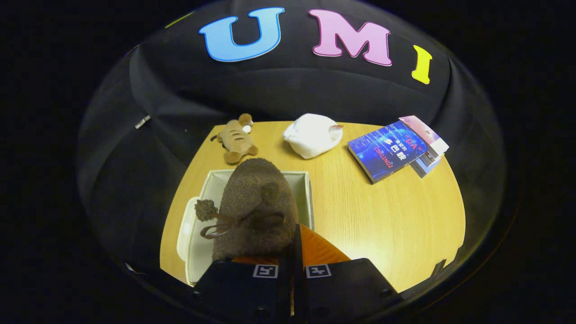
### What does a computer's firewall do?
It monitors network traffic and blocks connections that its security rules don't allow.

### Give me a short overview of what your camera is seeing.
I'm looking through a wide, round view at a light wooden table in front of a dark backdrop decorated with colourful shapes. A fuzzy brown item with a bow is right in front of my gripper, over a pale bin. Farther back are a striped brown soft toy, a soft white item and a dark blue printed item.

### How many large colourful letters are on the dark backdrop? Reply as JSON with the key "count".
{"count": 3}

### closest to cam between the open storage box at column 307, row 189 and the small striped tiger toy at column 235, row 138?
the open storage box

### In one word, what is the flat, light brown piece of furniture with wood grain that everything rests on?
Table

